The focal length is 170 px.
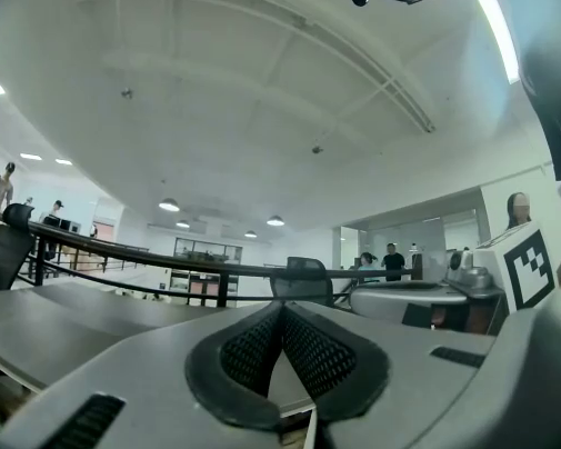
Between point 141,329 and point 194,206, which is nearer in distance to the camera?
point 141,329

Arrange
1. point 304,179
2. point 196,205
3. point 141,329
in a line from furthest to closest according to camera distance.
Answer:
point 196,205, point 304,179, point 141,329

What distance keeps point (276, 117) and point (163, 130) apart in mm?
2542

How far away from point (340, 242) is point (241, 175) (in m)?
3.587

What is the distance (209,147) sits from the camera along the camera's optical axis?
361.8 cm

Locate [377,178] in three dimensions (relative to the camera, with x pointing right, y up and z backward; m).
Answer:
(2.233, 1.054, -3.479)

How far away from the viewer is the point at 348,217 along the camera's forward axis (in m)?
4.217

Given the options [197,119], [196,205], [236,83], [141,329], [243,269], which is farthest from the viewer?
[196,205]

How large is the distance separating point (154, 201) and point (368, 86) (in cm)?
716.4

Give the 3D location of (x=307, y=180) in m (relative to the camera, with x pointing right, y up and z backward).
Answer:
(0.789, 1.298, -4.815)

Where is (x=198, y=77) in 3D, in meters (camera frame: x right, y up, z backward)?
(-1.321, 2.354, -1.979)

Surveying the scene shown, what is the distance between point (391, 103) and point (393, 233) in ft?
12.897

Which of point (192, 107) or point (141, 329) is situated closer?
point (141, 329)

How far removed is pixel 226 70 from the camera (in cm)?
191.7

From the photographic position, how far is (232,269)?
1108mm

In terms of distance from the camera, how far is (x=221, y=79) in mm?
2061

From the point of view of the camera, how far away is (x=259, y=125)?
3.019 m

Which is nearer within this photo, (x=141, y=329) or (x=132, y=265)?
(x=141, y=329)

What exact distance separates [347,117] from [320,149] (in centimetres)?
93.2

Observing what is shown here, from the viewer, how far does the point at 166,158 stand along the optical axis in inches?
151.07

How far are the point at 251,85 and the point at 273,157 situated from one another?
1884 mm

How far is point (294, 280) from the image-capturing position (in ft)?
3.926

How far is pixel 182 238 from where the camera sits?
5.992m
